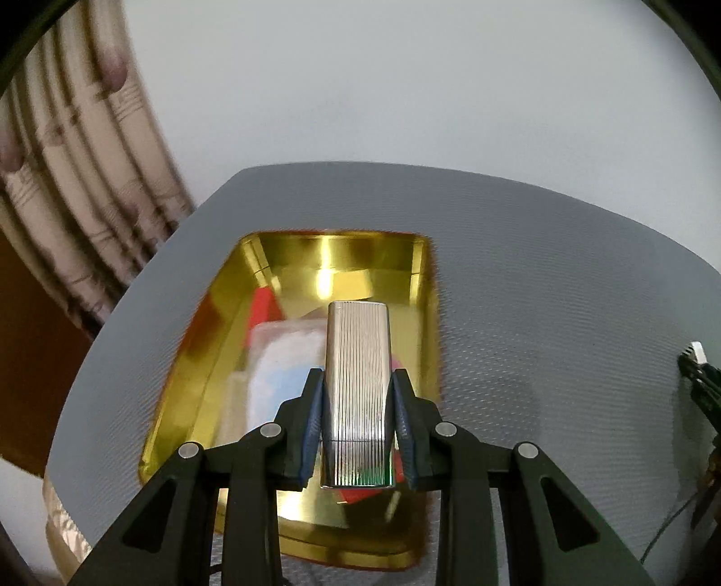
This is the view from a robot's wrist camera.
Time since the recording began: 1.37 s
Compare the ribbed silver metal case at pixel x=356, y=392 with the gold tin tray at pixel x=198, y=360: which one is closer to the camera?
the ribbed silver metal case

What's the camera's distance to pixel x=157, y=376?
approximately 21.3 cm

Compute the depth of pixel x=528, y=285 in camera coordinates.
approximately 22.8 cm

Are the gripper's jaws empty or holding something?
The jaws are closed on an object, so they are holding something.

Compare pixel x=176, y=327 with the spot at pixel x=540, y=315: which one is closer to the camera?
the spot at pixel x=540, y=315

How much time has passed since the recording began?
1.37 s

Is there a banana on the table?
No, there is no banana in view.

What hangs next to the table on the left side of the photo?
A patterned beige and pinkish curtain hangs next to the table.

